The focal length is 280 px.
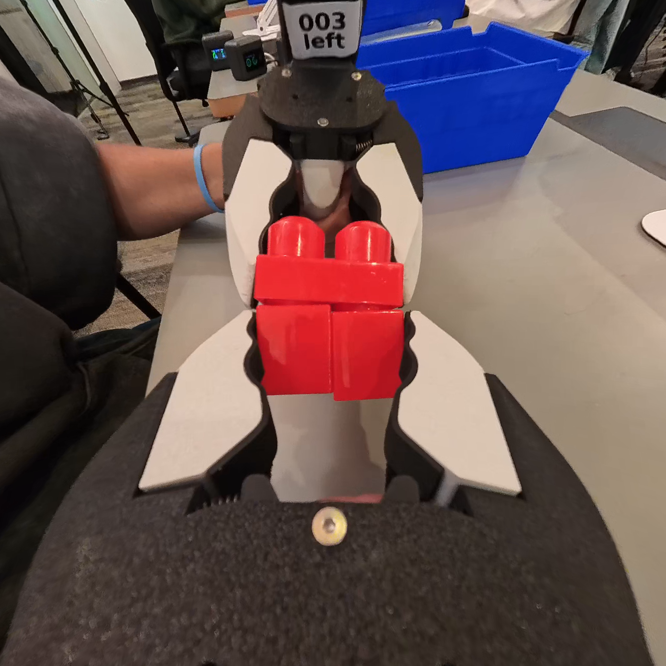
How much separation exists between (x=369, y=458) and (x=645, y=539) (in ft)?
0.489

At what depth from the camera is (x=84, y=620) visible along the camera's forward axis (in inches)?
1.55

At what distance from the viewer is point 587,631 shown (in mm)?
41

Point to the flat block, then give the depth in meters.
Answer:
(329, 283), 0.118 meters

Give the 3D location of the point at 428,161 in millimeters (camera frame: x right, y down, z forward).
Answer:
(125, -225, 366)

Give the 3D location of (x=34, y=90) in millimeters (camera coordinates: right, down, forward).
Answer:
(-438, -356, 410)

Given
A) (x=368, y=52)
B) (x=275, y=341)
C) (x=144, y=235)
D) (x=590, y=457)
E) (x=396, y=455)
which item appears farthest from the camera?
(x=368, y=52)

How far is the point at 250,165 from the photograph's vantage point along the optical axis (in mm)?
147

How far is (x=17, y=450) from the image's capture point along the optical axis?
0.233 meters

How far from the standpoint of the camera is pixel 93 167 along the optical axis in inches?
9.89

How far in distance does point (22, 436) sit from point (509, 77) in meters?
0.583

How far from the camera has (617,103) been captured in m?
0.452

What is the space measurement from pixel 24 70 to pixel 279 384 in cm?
64.0

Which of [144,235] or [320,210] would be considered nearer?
[320,210]

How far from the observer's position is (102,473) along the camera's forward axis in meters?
0.061

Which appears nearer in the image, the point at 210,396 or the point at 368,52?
the point at 210,396

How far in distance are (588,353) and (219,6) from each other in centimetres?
220.7

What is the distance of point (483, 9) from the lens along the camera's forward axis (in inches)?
33.93
